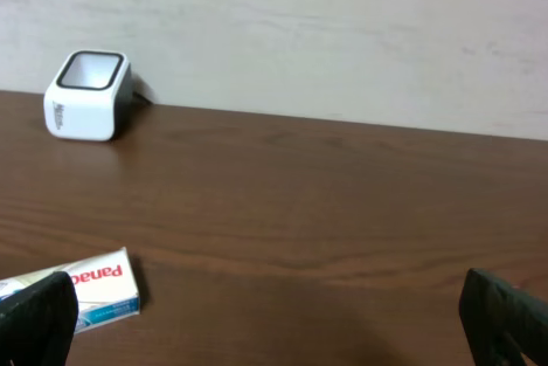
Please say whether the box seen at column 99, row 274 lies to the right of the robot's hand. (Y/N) N
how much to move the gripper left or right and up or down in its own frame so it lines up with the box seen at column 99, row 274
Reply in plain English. To center the box seen at column 99, row 274 on the tool axis, the gripper moves 11.8cm to the left and 10.9cm down.
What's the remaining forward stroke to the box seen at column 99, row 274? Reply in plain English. Counting only the direction the gripper points, the box seen at column 99, row 274 is ahead of the jaw tips by 14.0cm.
